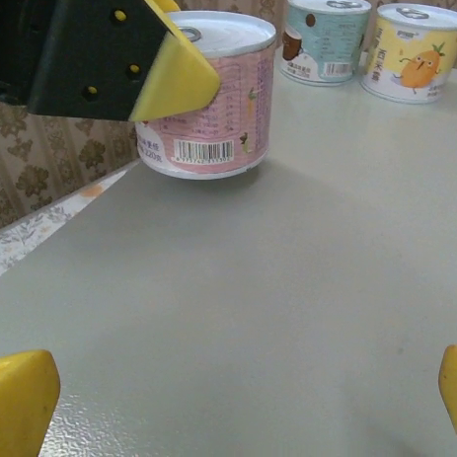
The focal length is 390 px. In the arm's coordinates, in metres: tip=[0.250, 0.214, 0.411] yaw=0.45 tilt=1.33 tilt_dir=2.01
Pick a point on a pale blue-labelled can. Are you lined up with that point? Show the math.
Pale blue-labelled can: pixel (326, 23)
Spot straight below the gripper: (243, 444)
Gap right in the picture ~ 0.070 m
Gap up in the picture ~ 0.302 m
Picture right, in the arm's axes = (cos(yaw), sin(yaw)) = (cos(0.45), sin(0.45)) = (0.900, 0.435)
Picture up, in the arm's axes = (-sin(yaw), cos(yaw)) = (-0.435, 0.900)
Move = gap right * picture right + gap up * picture up = 0.070 * (0.900, 0.435) + 0.302 * (-0.435, 0.900) = (-0.068, 0.302) m
Target = tip + move = (0.250, 0.214) + (-0.068, 0.302) = (0.182, 0.516) m
Distance to move = sqrt((-0.068)**2 + 0.302**2) = 0.310 m
Lined up (within 0.02 m)? 0.310 >= 0.02, so no
